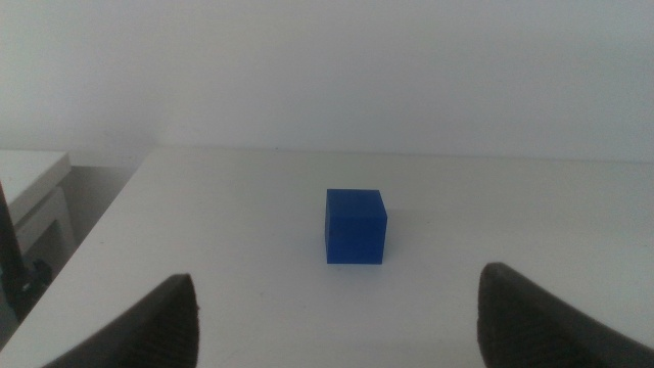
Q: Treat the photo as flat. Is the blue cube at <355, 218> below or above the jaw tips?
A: The blue cube at <355, 218> appears above the jaw tips in the photo.
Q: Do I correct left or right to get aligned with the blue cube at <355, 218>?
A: Right for the blue cube at <355, 218>.
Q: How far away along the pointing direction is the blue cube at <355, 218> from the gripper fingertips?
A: It's 25.0 cm.
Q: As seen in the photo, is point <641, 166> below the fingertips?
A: No.
